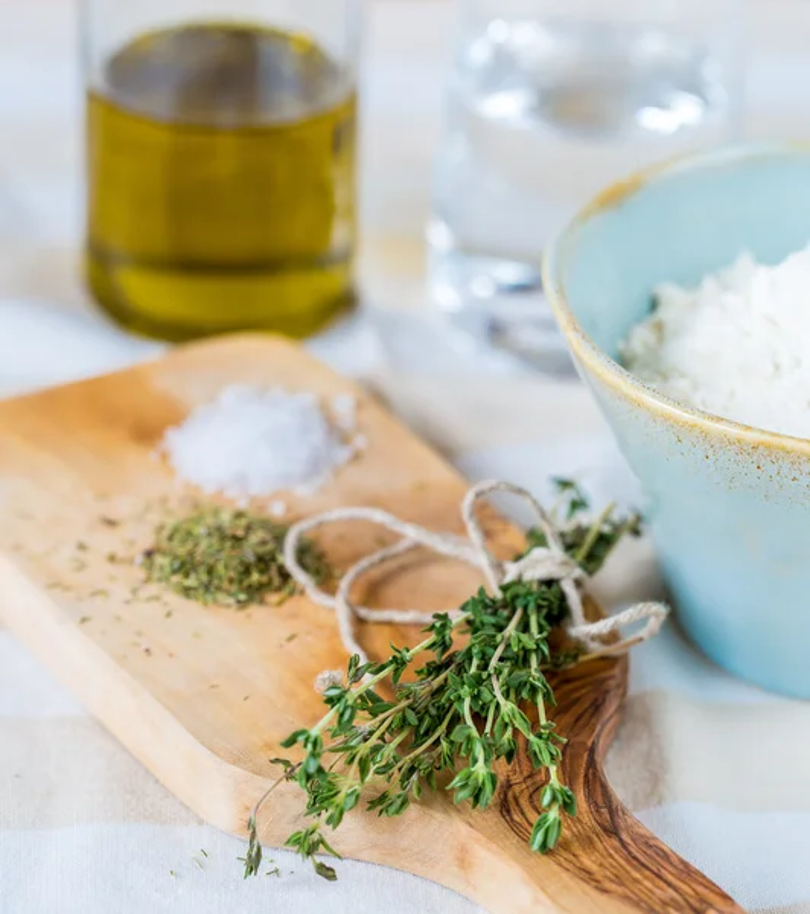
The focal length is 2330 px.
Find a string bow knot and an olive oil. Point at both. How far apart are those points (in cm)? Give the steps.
String bow knot: at (474, 556), depth ≈ 53.8 cm
Olive oil: at (221, 182), depth ≈ 64.6 cm
Gap across the image ≈ 12.0 cm
Depth gap = 64.6 - 53.8 = 10.8 cm
Total distance = √(gap across the image² + depth gap²) = √(12.0² + 10.8²) = 16.1 cm
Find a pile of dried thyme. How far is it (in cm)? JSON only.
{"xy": [226, 558], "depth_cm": 54.2}
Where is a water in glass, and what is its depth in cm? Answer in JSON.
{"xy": [550, 153], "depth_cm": 66.5}
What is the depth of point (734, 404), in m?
0.519
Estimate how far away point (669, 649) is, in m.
0.553
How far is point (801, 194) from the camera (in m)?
0.577
